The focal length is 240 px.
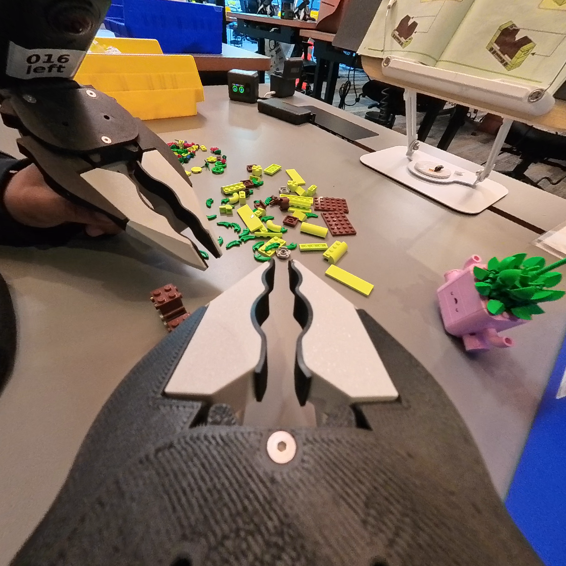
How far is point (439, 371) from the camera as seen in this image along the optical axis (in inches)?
7.41

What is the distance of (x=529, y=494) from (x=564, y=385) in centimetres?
8.9

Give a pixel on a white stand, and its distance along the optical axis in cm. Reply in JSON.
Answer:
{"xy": [434, 180], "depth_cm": 40.4}

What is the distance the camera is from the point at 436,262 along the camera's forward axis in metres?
0.275

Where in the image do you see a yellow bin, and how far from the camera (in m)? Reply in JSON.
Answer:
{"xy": [147, 82], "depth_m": 0.455}

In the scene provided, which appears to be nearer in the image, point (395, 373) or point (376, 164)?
point (395, 373)

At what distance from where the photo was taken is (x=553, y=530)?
10.0 cm

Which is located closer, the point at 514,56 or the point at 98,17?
the point at 98,17

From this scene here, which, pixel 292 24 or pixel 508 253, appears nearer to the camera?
pixel 508 253

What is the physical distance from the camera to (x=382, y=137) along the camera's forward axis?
554mm

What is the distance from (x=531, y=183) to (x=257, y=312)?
2.484m

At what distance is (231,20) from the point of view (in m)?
2.428

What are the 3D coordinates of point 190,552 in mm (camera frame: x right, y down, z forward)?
(-15, 43, 37)

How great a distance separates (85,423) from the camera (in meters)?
0.147

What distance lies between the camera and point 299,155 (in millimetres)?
446

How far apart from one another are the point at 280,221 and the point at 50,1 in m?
0.227

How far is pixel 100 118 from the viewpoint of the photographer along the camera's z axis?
0.176 meters

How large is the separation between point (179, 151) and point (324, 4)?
2323 mm

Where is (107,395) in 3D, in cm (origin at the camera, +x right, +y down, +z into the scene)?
(-11.6, 7.5, 15.8)
